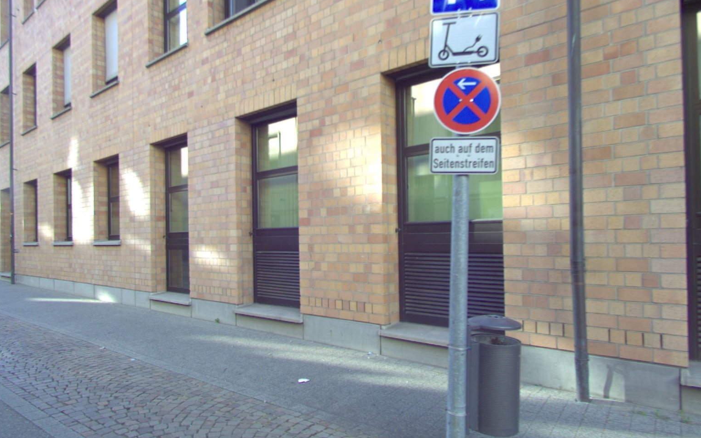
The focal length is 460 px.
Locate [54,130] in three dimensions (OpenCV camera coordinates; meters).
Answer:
(-8.91, -2.60, 13.14)

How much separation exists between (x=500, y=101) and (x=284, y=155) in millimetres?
5329

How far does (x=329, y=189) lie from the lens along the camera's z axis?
6.32 meters

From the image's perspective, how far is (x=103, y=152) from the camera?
10916 mm

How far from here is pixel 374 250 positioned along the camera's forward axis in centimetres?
586

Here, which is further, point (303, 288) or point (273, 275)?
point (273, 275)

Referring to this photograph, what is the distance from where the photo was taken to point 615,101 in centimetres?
425

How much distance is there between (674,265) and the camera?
157 inches

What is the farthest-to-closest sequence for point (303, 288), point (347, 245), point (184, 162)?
point (184, 162) → point (303, 288) → point (347, 245)

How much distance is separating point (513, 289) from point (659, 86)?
2133mm

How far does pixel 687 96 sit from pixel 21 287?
1798 cm

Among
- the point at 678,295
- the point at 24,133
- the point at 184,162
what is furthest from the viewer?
the point at 24,133

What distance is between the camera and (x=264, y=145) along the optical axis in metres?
8.07

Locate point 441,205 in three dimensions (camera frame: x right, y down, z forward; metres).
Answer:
(1.15, -0.17, 5.92)

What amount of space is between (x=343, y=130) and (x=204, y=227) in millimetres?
3522

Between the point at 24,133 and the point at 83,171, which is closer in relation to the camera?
the point at 83,171

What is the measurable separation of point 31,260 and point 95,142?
6112 mm

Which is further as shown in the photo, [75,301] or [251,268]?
[75,301]

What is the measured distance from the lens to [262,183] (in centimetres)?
809

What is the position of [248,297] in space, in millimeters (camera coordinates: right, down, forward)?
(-1767, 1317, 7714)

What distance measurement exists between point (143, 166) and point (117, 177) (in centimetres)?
105

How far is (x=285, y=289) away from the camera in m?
7.42

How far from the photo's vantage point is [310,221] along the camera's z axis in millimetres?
6528
